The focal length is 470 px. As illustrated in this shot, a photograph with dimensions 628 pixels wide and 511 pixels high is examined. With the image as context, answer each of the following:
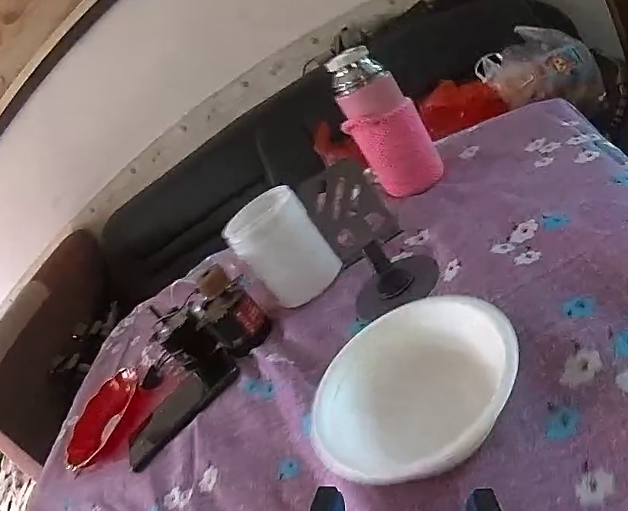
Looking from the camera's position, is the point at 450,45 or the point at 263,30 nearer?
the point at 450,45

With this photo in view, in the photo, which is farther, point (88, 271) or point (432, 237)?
point (88, 271)

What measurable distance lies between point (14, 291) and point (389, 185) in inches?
96.81

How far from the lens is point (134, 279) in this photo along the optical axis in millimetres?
1808

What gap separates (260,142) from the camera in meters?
1.547

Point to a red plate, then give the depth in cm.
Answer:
[103,417], 60.2 cm

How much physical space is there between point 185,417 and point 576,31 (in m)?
1.557

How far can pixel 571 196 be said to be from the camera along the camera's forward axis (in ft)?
1.186

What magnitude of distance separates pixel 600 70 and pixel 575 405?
3.817ft

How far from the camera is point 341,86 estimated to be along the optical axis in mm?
513

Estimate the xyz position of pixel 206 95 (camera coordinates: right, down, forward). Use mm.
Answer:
(-425, -629, 1718)

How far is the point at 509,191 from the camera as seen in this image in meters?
0.431

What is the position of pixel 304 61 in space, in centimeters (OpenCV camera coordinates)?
(-6.1, -70.8, 161.2)

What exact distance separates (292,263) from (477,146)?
27.9cm

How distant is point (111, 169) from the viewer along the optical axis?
189.4cm

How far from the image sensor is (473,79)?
128.3 cm

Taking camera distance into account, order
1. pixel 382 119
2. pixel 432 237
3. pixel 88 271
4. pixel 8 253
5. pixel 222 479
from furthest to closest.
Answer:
pixel 8 253
pixel 88 271
pixel 382 119
pixel 432 237
pixel 222 479

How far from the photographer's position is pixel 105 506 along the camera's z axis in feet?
1.431
